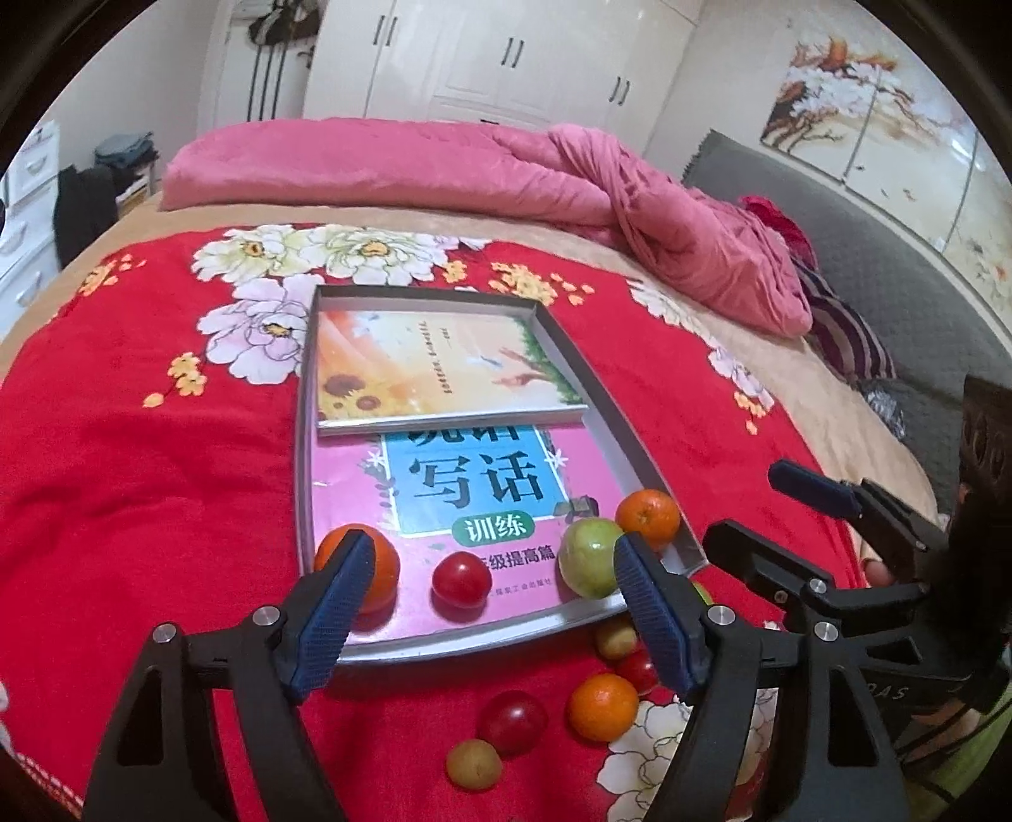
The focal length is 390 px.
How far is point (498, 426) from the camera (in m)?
0.283
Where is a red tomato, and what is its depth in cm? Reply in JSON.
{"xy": [462, 579], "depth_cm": 17.5}
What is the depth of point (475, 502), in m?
0.233
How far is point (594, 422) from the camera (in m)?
0.311
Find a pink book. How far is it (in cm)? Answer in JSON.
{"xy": [474, 481], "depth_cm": 24.3}
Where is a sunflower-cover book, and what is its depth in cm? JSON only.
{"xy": [436, 367], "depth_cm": 29.9}
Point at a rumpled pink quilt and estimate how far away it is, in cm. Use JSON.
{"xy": [663, 241], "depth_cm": 61.9}
